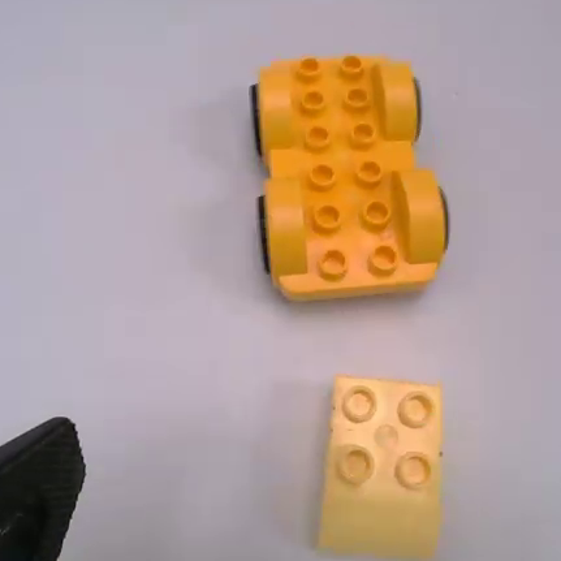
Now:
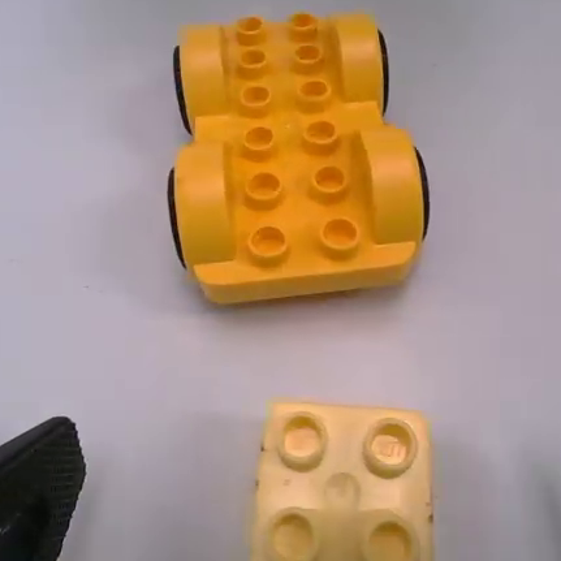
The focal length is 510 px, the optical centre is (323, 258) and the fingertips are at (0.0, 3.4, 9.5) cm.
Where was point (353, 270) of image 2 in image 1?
[393, 283]
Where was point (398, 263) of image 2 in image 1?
[425, 279]
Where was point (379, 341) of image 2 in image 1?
[407, 329]
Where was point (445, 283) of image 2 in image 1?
[457, 285]
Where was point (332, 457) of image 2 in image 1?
[379, 415]
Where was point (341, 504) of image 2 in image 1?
[385, 444]
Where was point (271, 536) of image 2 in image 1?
[341, 463]
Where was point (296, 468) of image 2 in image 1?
[356, 421]
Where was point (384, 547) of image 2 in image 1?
[412, 471]
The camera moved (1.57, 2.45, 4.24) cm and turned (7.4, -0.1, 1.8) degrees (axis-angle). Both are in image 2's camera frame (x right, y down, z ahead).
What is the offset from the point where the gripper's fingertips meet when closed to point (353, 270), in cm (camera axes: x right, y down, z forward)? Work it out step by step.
In image 1: (393, 283)
Lens distortion: small
Corrected for the turn = (393, 283) rotated by (-7.4, 0.1, -1.8) degrees = (397, 348)
Parallax in y = 348 - 270 = 78 px
Pixels from centre = 348 - 258 = 90 px
Depth = (focal length * move down - pixels from centre * move ahead) / parallax = (510 * 2.45 - 90 * 4.24) / 78 = (1249.5 - 381.6) / 78 = 867.9 / 78 = 11.1 cm
Right of the camera = (x - centre x) * depth / focal length = (353 - 323) * 11.1 / 510 = 0.7 cm
Down from the camera = (y - centre y) * depth / focal length = (270 - 258) * 11.1 / 510 = 0.3 cm
Offset = (right, down, depth) - fingertips = (0.7, 0.3, 11.1) - (0.0, 3.4, 9.5) = (0.7, -3.1, 1.6) cm
Between the fingers? no
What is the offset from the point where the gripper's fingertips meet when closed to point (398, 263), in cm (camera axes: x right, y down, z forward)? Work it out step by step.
In image 1: (425, 279)
Lens distortion: small
Corrected for the turn = (425, 279) rotated by (-7.4, 0.1, -1.8) degrees = (429, 342)
Parallax in y = 342 - 263 = 79 px
Pixels from centre = 342 - 258 = 84 px
Depth = (focal length * move down - pixels from centre * move ahead) / parallax = (510 * 2.45 - 84 * 4.24) / 79 = (1249.5 - 356.16) / 79 = 893.34 / 79 = 11.3 cm
Right of the camera = (x - centre x) * depth / focal length = (398 - 323) * 11.3 / 510 = 1.7 cm
Down from the camera = (y - centre y) * depth / focal length = (263 - 258) * 11.3 / 510 = 0.1 cm
Offset = (right, down, depth) - fingertips = (1.7, 0.1, 11.3) - (0.0, 3.4, 9.5) = (1.7, -3.3, 1.8) cm
Between the fingers? no
